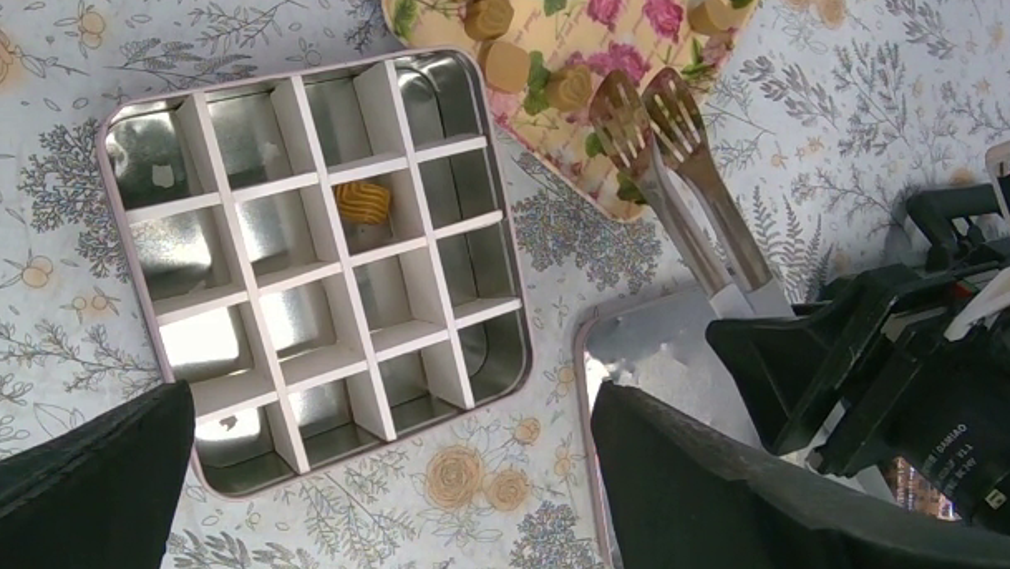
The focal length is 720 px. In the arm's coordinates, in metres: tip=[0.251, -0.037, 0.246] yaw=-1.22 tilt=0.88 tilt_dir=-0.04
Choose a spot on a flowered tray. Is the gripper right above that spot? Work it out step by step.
Flowered tray: pixel (604, 22)
Spot straight below the gripper: (210, 313)
Offset right in the image ≈ 0.239 m
Offset up in the image ≈ 0.173 m
Image right, in the arm's axes = (cos(yaw), sin(yaw)) = (cos(-1.22), sin(-1.22)) = (0.344, -0.939)
Image up, in the arm's axes = (-sin(yaw), cos(yaw)) = (0.939, 0.344)
Move = offset right · image right + offset up · image up = 0.239 · (0.344, -0.939) + 0.173 · (0.939, 0.344) = (0.245, -0.165) m
New position = tip + move = (0.251, -0.037) + (0.245, -0.165) = (0.496, -0.202) m
Distance to move = √(0.245² + (-0.165)²) = 0.295 m
Lined up (within 0.02 m)? 0.295 ≥ 0.02, so no
